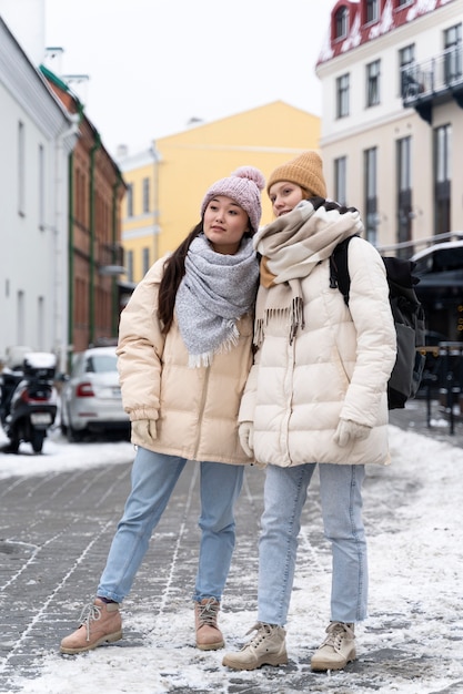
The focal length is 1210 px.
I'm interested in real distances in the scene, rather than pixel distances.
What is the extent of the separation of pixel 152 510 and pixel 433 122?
27.2 m

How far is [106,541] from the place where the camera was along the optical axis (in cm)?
723

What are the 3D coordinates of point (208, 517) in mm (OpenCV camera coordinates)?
(-91, 664, 4719)

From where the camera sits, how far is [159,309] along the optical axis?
4629 millimetres

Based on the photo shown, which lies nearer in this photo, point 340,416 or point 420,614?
point 340,416

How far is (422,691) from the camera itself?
3963mm

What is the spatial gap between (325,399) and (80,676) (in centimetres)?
127

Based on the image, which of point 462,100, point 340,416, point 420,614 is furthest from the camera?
point 462,100

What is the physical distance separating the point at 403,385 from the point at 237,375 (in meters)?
0.65

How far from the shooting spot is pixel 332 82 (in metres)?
34.8

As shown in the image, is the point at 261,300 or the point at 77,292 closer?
the point at 261,300

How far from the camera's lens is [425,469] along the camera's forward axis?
10.9 metres

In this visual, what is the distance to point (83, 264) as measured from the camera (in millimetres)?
31641

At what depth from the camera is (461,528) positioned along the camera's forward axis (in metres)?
7.26

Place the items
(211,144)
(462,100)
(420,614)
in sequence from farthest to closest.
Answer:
(211,144) → (462,100) → (420,614)

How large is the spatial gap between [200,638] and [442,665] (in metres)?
0.91

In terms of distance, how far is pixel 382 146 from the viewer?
34.4 meters

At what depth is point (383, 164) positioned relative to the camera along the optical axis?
3484cm

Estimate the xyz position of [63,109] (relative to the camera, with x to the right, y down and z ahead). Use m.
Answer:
(-3.49, -4.95, 25.20)

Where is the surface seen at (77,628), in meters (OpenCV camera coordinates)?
(-0.63, 1.14, 4.91)

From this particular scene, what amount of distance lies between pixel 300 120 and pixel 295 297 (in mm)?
50441

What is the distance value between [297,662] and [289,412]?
0.92 metres
